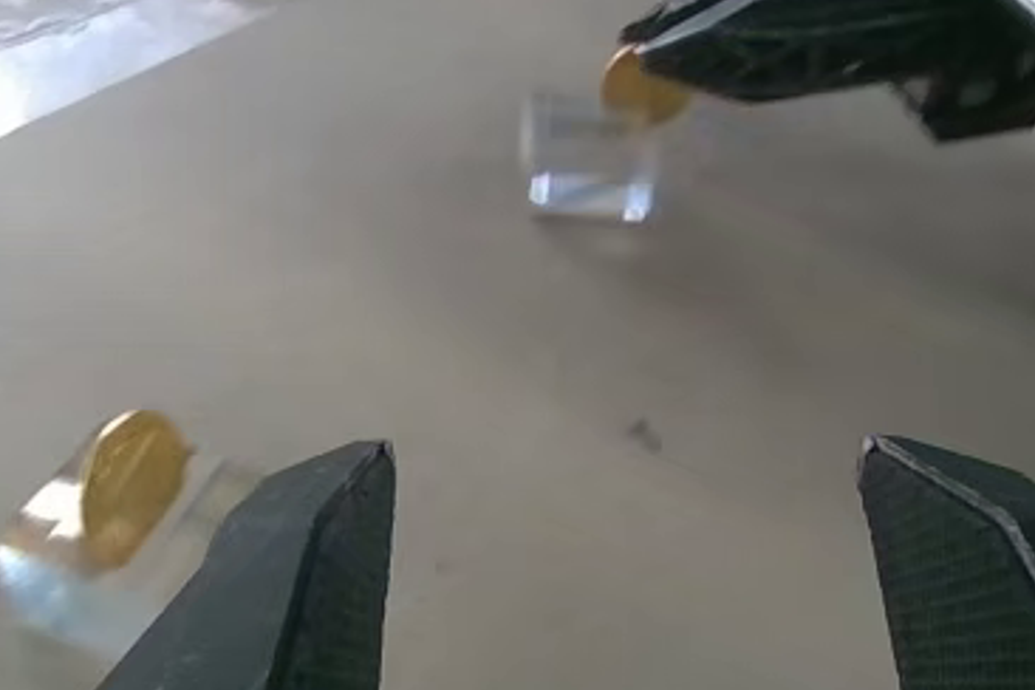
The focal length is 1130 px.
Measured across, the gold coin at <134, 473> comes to 1.4 cm.
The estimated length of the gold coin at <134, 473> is 2.5 cm.
